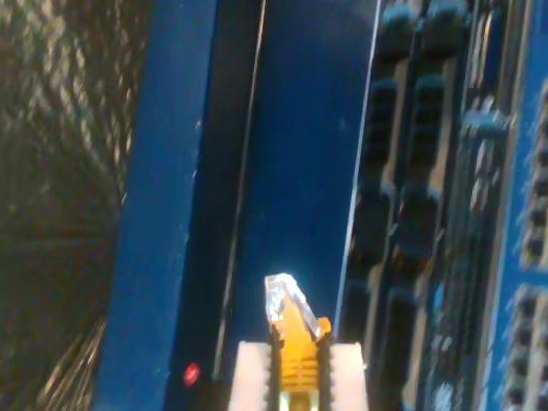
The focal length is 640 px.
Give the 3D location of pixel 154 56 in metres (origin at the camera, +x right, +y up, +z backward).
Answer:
(-0.067, 0.085, -0.369)

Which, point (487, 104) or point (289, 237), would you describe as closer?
point (487, 104)

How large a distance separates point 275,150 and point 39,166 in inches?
6.35

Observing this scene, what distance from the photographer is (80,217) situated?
1.128ft

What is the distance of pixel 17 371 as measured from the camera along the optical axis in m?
0.322

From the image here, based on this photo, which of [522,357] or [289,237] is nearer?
[522,357]

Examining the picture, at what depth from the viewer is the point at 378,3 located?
1.172 ft

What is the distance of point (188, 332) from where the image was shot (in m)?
0.438

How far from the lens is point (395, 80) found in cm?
34.4

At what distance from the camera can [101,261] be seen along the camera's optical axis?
0.358 metres

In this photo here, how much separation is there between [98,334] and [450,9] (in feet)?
0.844

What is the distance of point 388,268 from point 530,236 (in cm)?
7.3

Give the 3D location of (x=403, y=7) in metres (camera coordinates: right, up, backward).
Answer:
(0.070, 0.107, -0.346)

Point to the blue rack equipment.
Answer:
[308,128]

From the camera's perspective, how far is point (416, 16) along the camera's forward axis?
1.118 feet

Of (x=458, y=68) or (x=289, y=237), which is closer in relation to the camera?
(x=458, y=68)

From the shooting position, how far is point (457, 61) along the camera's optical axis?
32.0 centimetres

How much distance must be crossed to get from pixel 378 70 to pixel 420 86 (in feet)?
0.097
